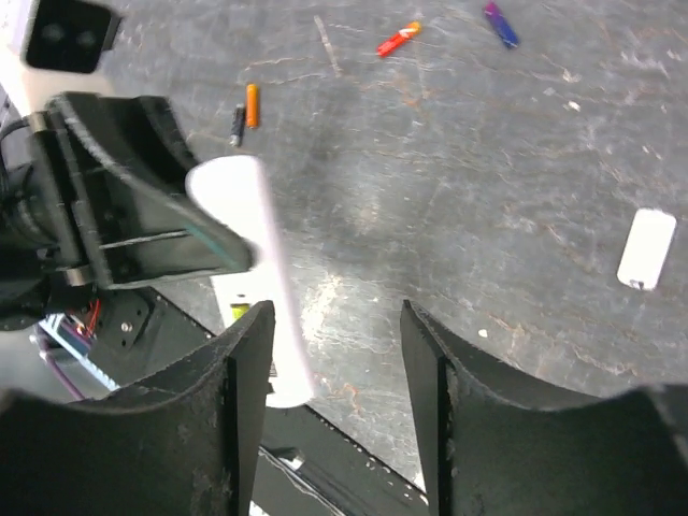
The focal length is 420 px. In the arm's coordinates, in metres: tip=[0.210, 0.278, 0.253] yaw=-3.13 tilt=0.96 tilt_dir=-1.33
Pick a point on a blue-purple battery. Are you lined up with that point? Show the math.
Blue-purple battery: pixel (500, 20)
Where the gripper would land if lowered vertically: (417, 290)
Gap right in the picture ≈ 0.076 m
Gap up in the picture ≈ 0.229 m
Picture right, in the arm's axes = (cos(yaw), sin(yaw)) = (cos(-3.13), sin(-3.13)) = (-1.000, -0.012)
Picture up, in the arm's axes = (-sin(yaw), cos(yaw)) = (0.012, -1.000)
Move = gap right × picture right + gap up × picture up = 0.076 × (-1.000, -0.012) + 0.229 × (0.012, -1.000) = (-0.073, -0.230) m
Goal = tip + move = (0.210, 0.278) + (-0.073, -0.230) = (0.137, 0.048) m
Distance to move = √((-0.073)² + (-0.230)²) = 0.241 m
Lined up (within 0.02 m)? 0.241 ≥ 0.02, so no
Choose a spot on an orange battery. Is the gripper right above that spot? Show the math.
Orange battery: pixel (252, 90)
Where the gripper would land if lowered vertically: (417, 290)
Gap right in the picture ≈ -0.164 m
Gap up in the picture ≈ 0.203 m
Picture right, in the arm's axes = (cos(yaw), sin(yaw)) = (cos(-3.13), sin(-3.13)) = (-1.000, -0.012)
Picture up, in the arm's axes = (-sin(yaw), cos(yaw)) = (0.012, -1.000)
Move = gap right × picture right + gap up × picture up = -0.164 × (-1.000, -0.012) + 0.203 × (0.012, -1.000) = (0.166, -0.201) m
Goal = tip + move = (0.210, 0.278) + (0.166, -0.201) = (0.376, 0.077) m
Distance to move = √(0.166² + (-0.201)²) = 0.261 m
Lined up (within 0.02 m)? 0.261 ≥ 0.02, so no
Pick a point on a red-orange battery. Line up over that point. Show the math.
Red-orange battery: pixel (412, 29)
Where the gripper would land if lowered vertically: (417, 290)
Gap right in the picture ≈ 0.001 m
Gap up in the picture ≈ 0.234 m
Picture right, in the arm's axes = (cos(yaw), sin(yaw)) = (cos(-3.13), sin(-3.13)) = (-1.000, -0.012)
Picture up, in the arm's axes = (-sin(yaw), cos(yaw)) = (0.012, -1.000)
Move = gap right × picture right + gap up × picture up = 0.001 × (-1.000, -0.012) + 0.234 × (0.012, -1.000) = (0.002, -0.234) m
Goal = tip + move = (0.210, 0.278) + (0.002, -0.234) = (0.212, 0.044) m
Distance to move = √(0.002² + (-0.234)²) = 0.234 m
Lined up to begin with (within 0.02 m)? 0.234 ≥ 0.02, so no
